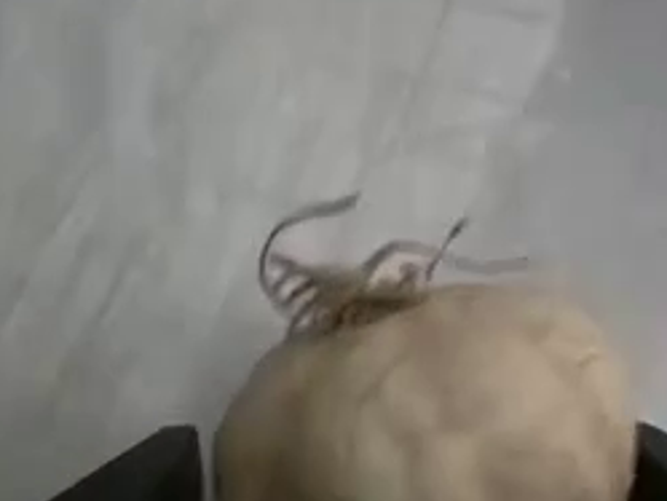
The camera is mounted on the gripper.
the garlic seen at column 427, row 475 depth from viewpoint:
8.7 cm
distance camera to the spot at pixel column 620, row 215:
14.8 cm
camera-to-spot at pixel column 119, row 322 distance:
12.9 cm
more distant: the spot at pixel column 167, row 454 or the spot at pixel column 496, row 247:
the spot at pixel column 496, row 247
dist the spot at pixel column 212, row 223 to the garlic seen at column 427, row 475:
6.3 cm
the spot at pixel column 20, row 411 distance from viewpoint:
12.2 cm
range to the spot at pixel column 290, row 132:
14.4 cm
